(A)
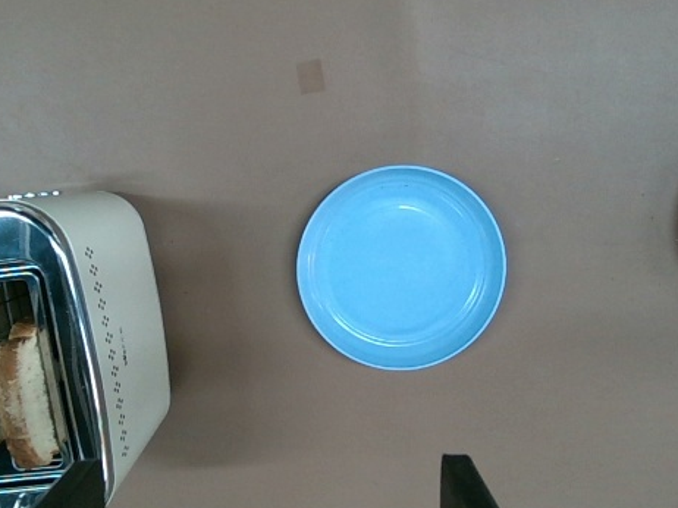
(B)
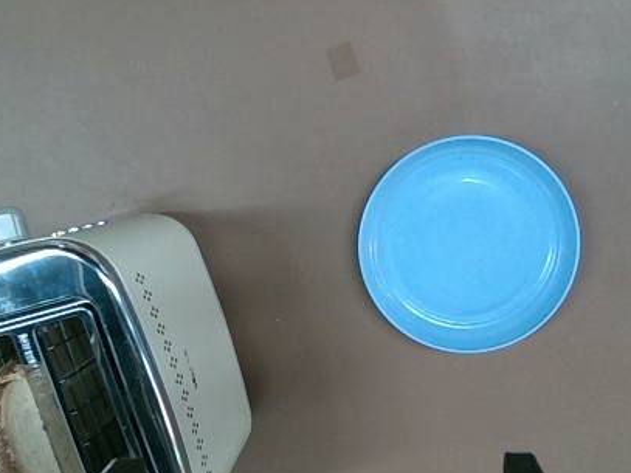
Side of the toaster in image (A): left.
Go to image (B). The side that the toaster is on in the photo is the left.
